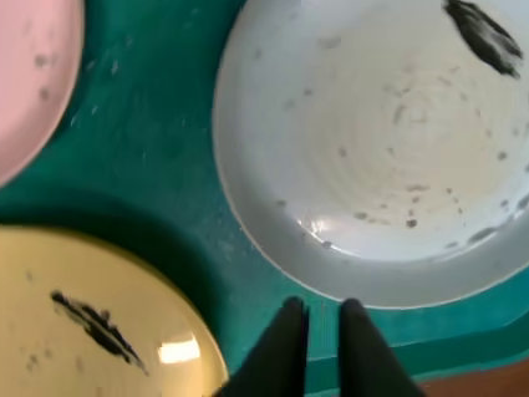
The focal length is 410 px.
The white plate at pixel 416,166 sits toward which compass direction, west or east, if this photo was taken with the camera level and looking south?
west

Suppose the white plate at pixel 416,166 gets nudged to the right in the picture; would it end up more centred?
no

